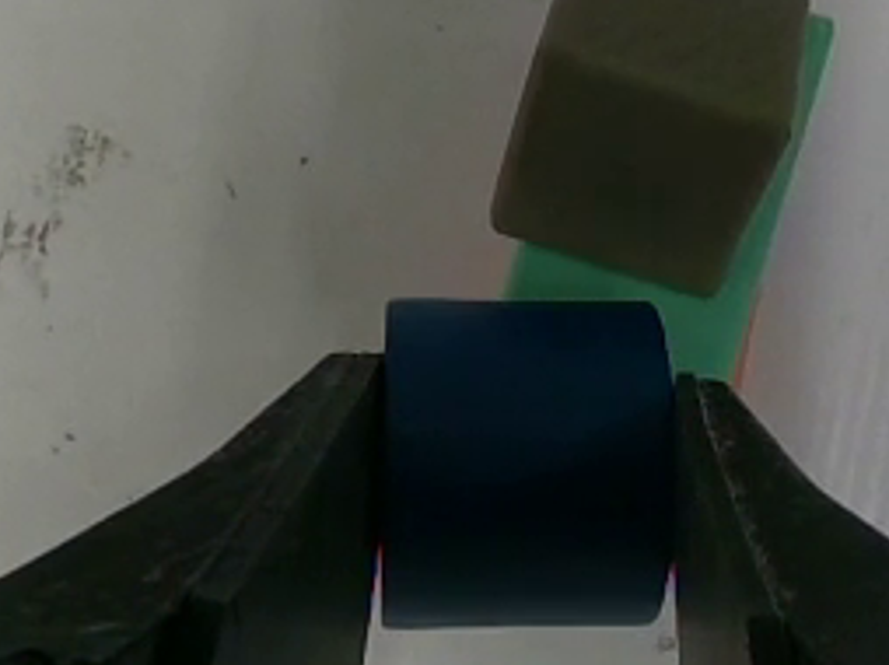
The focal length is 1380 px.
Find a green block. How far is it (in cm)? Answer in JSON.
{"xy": [708, 327], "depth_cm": 16.7}
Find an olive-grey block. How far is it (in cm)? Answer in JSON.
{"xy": [663, 85], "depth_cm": 14.8}
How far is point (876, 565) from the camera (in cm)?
9.2
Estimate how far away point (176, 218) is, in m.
0.208
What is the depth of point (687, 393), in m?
0.137
